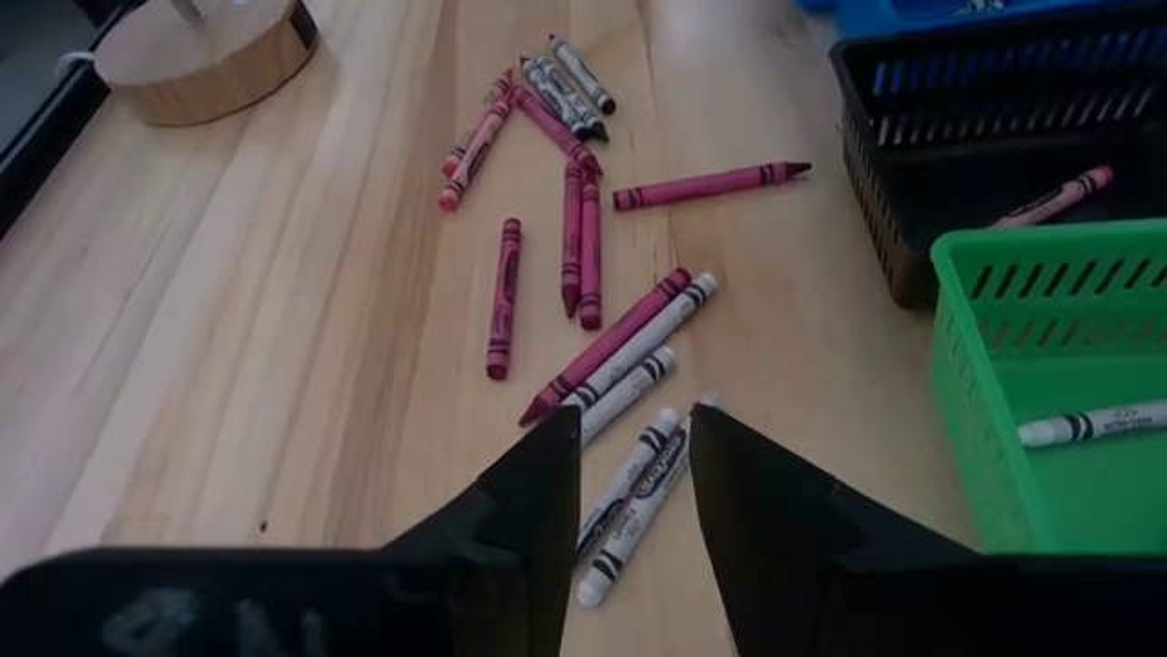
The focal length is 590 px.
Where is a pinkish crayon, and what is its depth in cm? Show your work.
Position in the image: (768, 174)
Opposite edges: (613, 201), (810, 167)
Size in the image = sqrt((810 - 613)^2 + (201 - 167)^2) = 200 px
Actual size: about 9.2 cm
Depth = focal length * actual size / size in the image = 590 * 9.2 / 200 = 27.1 cm
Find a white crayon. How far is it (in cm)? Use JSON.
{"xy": [653, 438], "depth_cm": 20.5}
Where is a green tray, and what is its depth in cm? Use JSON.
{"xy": [1051, 309], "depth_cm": 18.8}
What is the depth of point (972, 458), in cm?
16.9
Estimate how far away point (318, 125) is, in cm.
35.9
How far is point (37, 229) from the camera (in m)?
0.344
